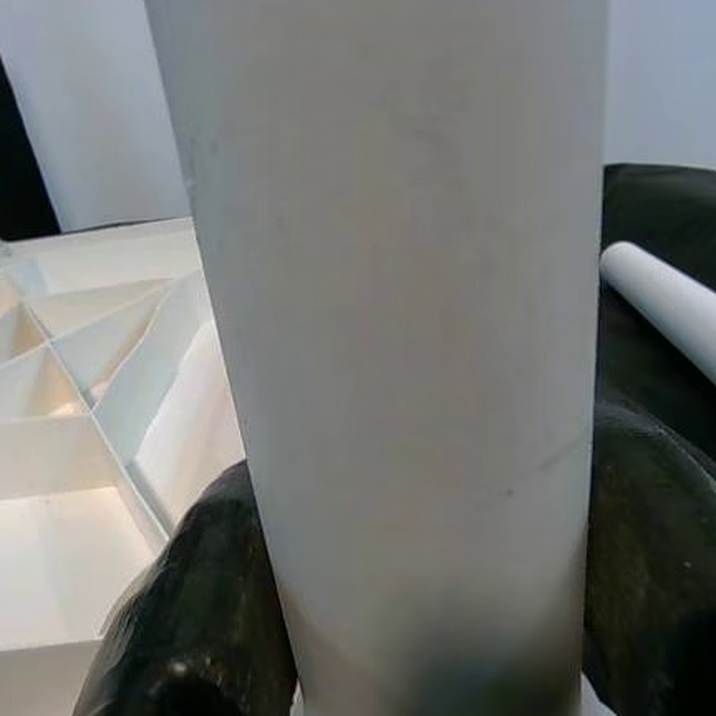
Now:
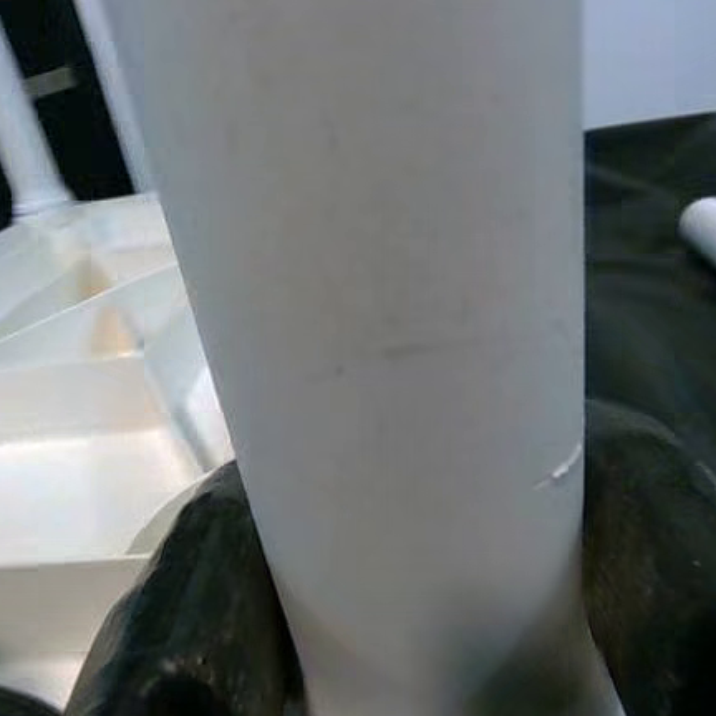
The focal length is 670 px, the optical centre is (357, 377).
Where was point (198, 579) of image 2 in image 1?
on the gripper
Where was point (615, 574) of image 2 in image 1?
on the gripper
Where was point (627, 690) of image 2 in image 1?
on the gripper
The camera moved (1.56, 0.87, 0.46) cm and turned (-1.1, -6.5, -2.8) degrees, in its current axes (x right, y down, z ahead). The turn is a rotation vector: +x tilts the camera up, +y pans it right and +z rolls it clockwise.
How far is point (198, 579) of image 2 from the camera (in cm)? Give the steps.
Same point in image 1: it moves with the camera, so can't triangulate
Depth by eye ≈ 6.2 cm
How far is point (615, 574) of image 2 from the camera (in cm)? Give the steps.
Same point in image 1: it moves with the camera, so can't triangulate
Depth by eye ≈ 6.5 cm
